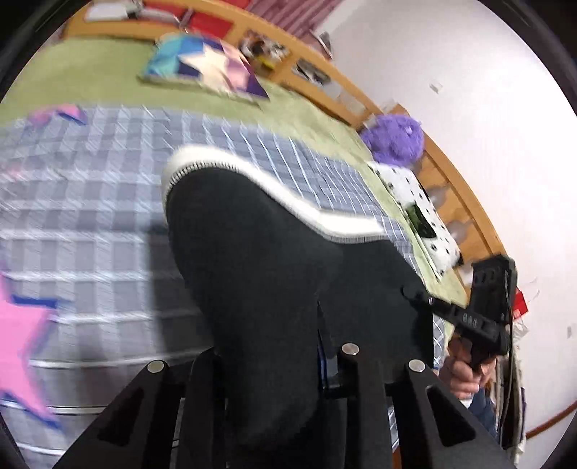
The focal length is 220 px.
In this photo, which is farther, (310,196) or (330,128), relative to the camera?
(330,128)

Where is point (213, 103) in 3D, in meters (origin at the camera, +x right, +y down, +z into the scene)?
(-0.165, -0.341, 0.414)

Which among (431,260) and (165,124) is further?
(431,260)

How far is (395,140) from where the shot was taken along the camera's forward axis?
1.044m

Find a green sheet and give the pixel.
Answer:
[108,65]

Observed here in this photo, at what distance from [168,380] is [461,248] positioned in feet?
4.603

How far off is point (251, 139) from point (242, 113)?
136 millimetres

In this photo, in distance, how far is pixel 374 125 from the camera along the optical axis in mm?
1143

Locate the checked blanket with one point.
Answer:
(90, 202)

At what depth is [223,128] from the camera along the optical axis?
36.8cm

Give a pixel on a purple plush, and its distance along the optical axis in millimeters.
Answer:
(393,137), 1048 millimeters

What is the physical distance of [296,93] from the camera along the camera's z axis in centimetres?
85.8

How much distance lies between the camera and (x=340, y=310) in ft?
0.580

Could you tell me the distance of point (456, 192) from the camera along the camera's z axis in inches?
38.37

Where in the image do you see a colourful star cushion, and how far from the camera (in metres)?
(206, 67), 0.383 metres

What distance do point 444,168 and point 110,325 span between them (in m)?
1.491

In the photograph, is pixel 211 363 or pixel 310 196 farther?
pixel 310 196

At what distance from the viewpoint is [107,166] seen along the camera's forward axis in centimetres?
18.3

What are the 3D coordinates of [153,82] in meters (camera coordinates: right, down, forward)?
(-0.297, -0.380, 0.327)

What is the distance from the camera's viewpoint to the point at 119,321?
0.135 meters

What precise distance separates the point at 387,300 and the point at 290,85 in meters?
1.022
